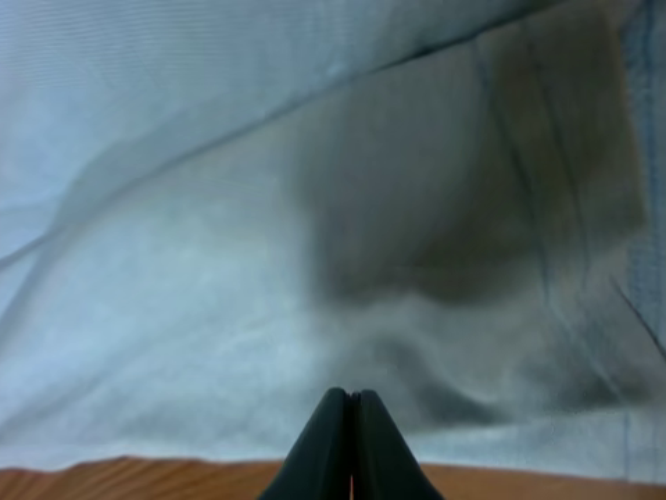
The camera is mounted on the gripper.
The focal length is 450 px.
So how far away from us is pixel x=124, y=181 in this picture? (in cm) 12.3
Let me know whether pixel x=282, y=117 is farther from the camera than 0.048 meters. yes
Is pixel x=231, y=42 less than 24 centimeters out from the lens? yes
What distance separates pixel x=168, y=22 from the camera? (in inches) 3.8
